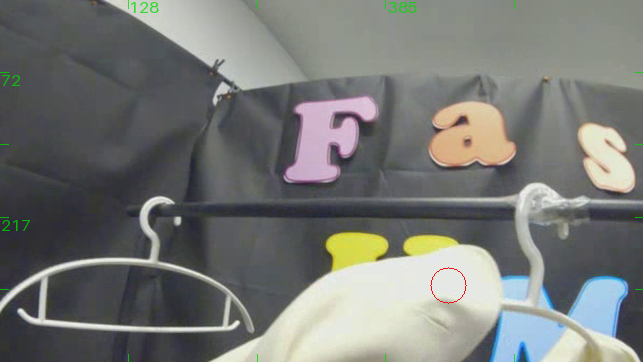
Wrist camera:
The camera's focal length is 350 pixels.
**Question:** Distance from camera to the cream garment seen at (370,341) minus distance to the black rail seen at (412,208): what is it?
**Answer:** My estimate is -183 millimeters.

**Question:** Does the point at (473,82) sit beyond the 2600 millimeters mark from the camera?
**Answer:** nope

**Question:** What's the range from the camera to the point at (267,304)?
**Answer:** That's 832 millimeters.

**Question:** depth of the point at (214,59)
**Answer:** That's 1692 millimeters.

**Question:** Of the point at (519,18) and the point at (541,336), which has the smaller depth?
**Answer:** Looks like the point at (541,336).

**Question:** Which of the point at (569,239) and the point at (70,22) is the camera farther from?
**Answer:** The point at (70,22) is further.

